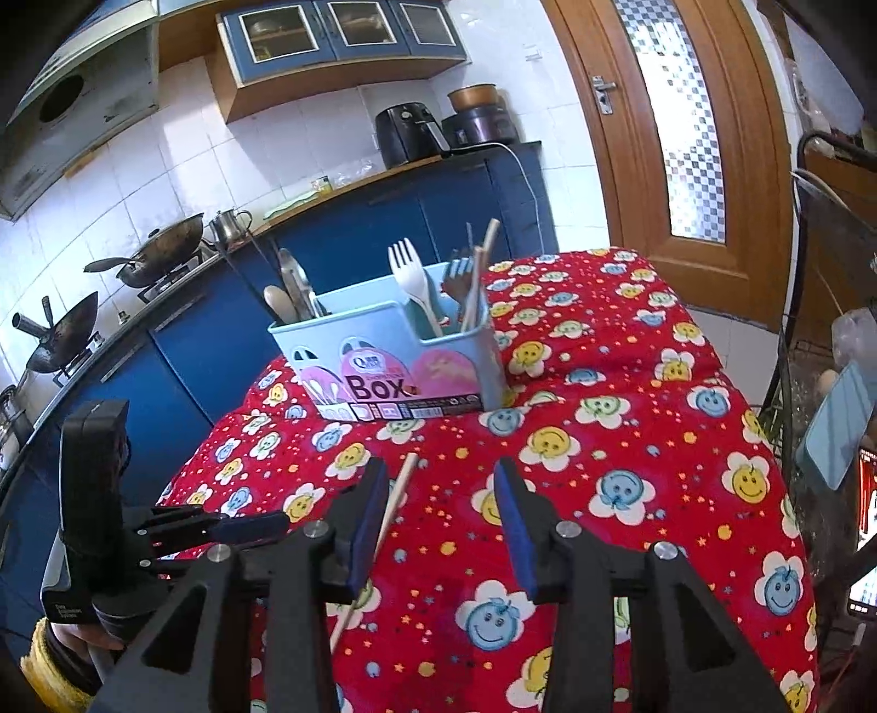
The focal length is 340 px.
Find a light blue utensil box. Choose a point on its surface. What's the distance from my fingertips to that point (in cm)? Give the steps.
Where the fingertips would meet: pixel (442, 473), depth ≈ 12.9 cm
Light blue utensil box: pixel (360, 362), depth ≈ 26.3 cm
Forward = object depth - fingertip depth = 26.3 - 12.9 = 13.4 cm
Right of the fingertips ≈ -6.4 cm
Down from the fingertips ≈ -5.1 cm
Total distance = √(forward² + right² + down²) = √(13.4² + (-6.4)² + (-5.1)²) = 15.7 cm
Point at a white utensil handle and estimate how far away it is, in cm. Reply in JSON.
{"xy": [409, 464], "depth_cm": 23.9}
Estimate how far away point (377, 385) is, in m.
0.275
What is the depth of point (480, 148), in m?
1.158
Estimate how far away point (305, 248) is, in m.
0.767
